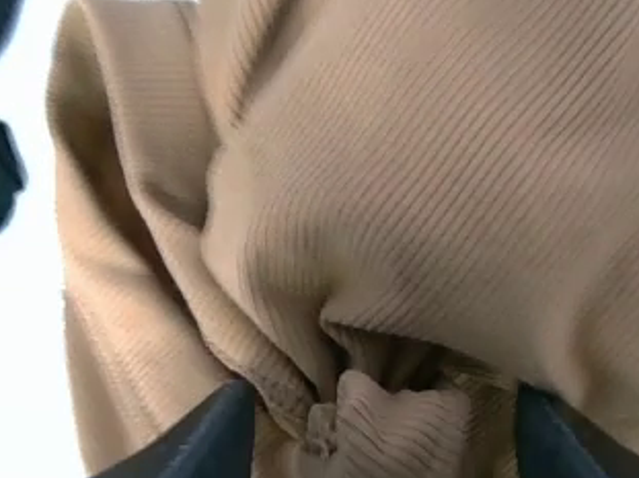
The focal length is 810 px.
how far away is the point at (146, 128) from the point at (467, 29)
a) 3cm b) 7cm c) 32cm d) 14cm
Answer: b
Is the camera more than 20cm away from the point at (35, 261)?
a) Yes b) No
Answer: a
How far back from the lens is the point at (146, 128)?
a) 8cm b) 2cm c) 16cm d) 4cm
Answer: c
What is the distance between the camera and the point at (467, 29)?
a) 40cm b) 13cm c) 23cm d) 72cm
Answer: b
